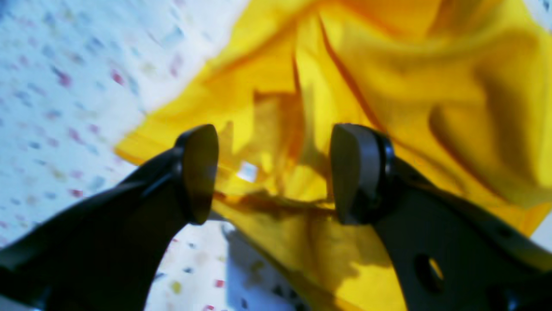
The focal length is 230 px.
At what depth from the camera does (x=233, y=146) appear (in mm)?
173

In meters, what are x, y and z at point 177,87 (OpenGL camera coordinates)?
(-0.088, 0.059, -0.198)

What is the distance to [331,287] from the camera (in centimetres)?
15.3

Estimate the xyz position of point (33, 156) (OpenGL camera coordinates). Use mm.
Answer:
(-252, 1, -235)

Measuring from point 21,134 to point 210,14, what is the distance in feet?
0.779

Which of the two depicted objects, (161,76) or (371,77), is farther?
(161,76)

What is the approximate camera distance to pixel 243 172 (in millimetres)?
171

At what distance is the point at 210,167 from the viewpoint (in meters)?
0.107

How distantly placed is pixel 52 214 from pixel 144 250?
0.798ft

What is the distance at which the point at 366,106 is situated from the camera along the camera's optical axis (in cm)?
14.8

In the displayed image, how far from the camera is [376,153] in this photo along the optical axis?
0.079m

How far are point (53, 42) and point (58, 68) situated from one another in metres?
0.029

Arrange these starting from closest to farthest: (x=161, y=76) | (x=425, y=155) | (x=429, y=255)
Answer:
(x=429, y=255) → (x=425, y=155) → (x=161, y=76)

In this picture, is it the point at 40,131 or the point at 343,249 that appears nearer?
the point at 343,249

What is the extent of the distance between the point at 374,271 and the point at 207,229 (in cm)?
12.8

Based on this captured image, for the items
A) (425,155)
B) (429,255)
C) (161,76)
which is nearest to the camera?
(429,255)

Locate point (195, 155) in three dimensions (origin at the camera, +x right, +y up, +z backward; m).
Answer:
(-0.033, 0.001, -0.092)

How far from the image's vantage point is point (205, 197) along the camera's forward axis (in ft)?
0.329

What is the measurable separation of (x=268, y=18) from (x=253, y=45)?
0.064 ft

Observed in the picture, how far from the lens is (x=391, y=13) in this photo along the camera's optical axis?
0.144 meters

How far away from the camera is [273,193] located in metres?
0.162

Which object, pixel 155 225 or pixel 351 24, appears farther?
pixel 351 24

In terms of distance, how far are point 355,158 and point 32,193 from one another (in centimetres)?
32.1
